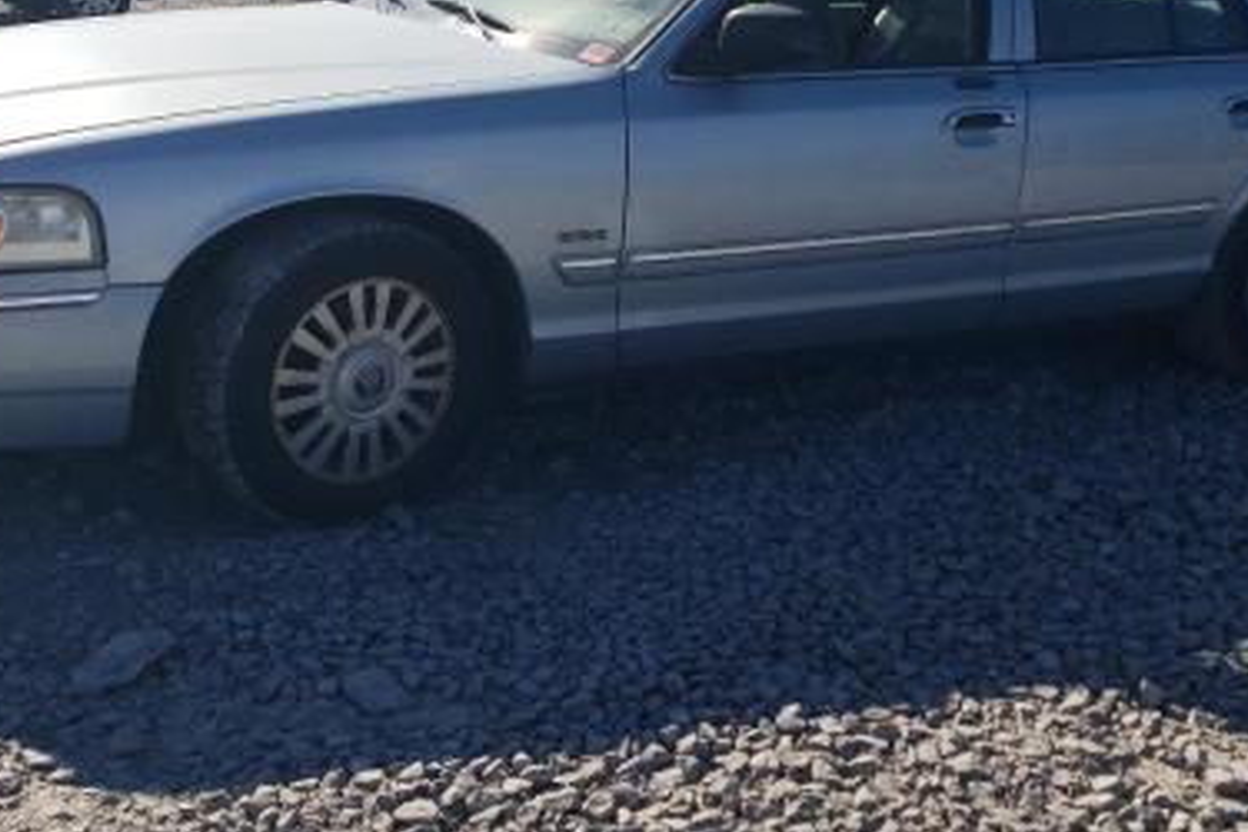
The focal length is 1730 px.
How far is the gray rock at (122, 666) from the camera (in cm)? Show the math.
Edge pixels: (74, 693), (167, 631)
Physical size: about 22.4 cm
Size in the image = sqrt((167 - 74)^2 + (693 - 631)^2) = 112 px
Depth = focal length * physical size / size in the image = 1730 * 22.4 / 112 = 346.0 cm
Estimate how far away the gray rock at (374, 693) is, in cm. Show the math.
Edge pixels: (341, 691), (406, 691)
Physical size: about 12.9 cm
Size in the image = 406 - 341 = 65 px
Depth = focal length * physical size / size in the image = 1730 * 12.9 / 65 = 343.3 cm
